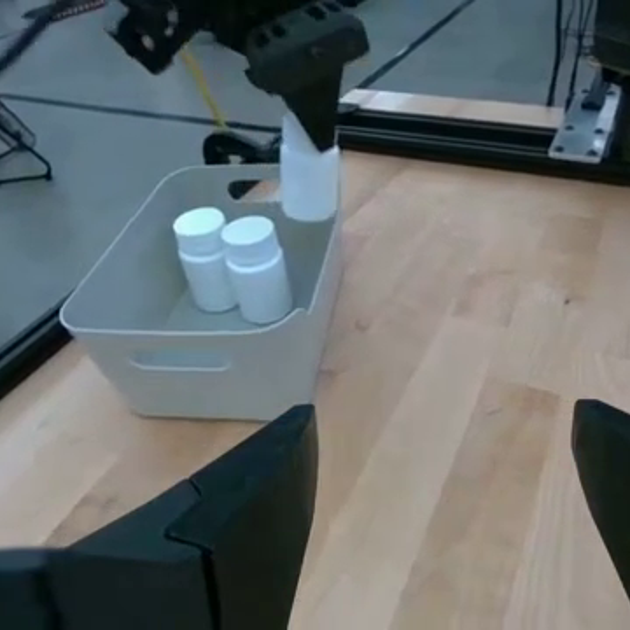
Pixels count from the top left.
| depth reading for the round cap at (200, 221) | 0.388 m |
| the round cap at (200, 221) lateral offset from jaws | 0.141 m left |
